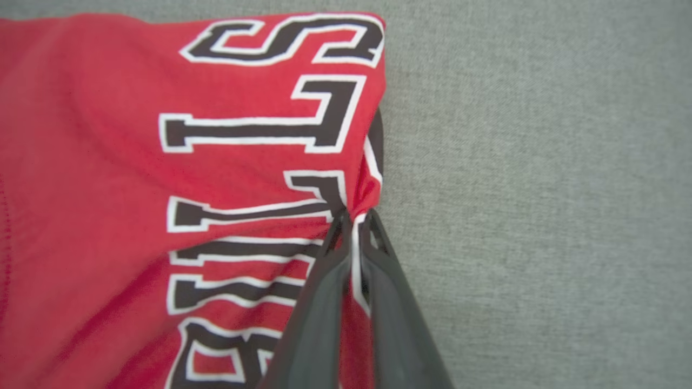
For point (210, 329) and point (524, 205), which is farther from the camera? point (524, 205)
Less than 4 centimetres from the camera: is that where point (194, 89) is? no
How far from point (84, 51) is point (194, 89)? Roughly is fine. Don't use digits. five centimetres
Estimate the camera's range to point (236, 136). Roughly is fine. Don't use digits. nine centimetres
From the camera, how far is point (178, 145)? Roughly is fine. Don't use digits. nine centimetres
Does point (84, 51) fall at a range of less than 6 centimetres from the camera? no
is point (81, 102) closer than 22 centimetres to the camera yes
